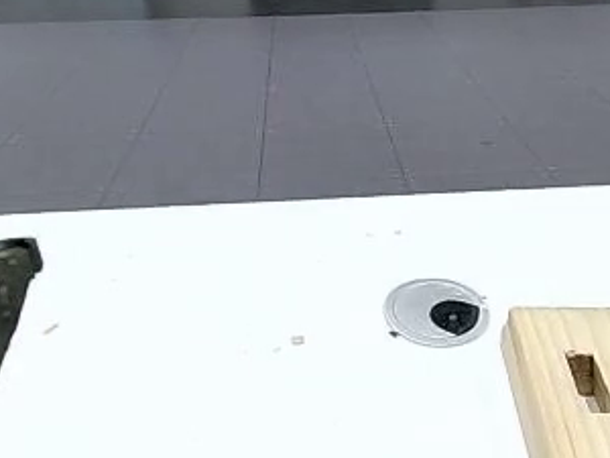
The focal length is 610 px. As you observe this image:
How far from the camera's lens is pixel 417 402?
30.0cm

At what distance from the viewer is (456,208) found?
0.452 m

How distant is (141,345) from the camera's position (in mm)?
348

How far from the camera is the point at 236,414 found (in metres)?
0.302

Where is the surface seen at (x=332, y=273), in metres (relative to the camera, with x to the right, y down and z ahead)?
(0.018, 0.028, 0.394)

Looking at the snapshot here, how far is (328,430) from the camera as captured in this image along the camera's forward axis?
0.948 feet

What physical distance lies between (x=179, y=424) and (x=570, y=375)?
0.183 meters

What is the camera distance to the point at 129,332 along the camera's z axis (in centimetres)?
35.7

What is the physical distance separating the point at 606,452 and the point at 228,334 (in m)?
0.203

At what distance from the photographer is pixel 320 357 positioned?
33.2cm

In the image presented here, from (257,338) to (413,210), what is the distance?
0.169 metres

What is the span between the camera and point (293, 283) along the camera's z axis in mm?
386

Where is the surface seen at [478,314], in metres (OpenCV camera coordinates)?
(0.102, 0.050, 0.352)

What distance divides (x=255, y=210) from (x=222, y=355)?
147 mm

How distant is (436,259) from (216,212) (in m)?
0.164

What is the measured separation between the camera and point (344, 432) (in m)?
0.287

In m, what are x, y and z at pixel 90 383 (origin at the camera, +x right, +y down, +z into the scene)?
(-0.108, 0.079, 0.326)
